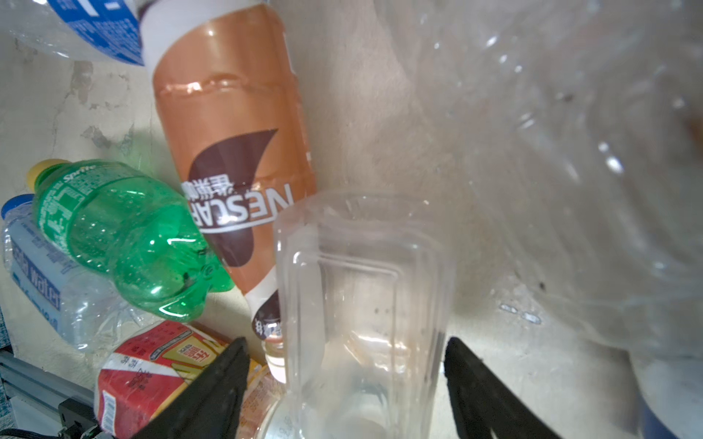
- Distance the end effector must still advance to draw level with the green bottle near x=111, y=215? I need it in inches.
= 2.2
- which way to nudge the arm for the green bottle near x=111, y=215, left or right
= left
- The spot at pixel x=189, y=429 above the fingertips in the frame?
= no
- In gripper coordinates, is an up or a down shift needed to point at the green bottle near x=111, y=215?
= up
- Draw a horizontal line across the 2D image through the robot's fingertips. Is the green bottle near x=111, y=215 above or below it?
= above
